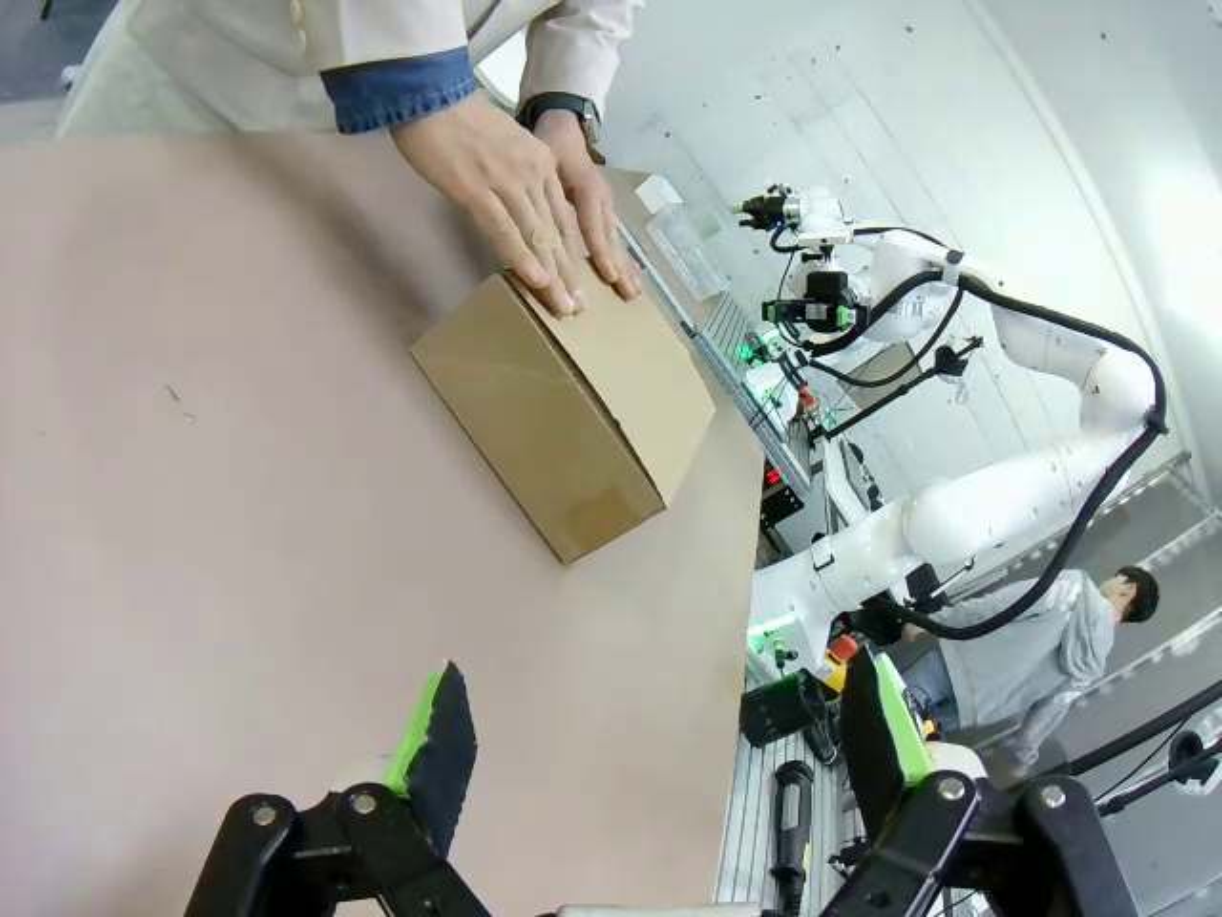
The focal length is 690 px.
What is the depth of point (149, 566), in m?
0.223
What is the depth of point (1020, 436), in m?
3.408
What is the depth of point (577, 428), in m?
0.411
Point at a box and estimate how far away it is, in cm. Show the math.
Location: (587, 409)
Edges: (495, 277), (662, 507)
Span in pixels = √((662 − 495)² + (507 − 277)²) = 284 px
Real span ≈ 17.3 cm
Distance from the camera = focal length × real span / span in pixels = 690 × 17.3 / 284 = 42.0 cm
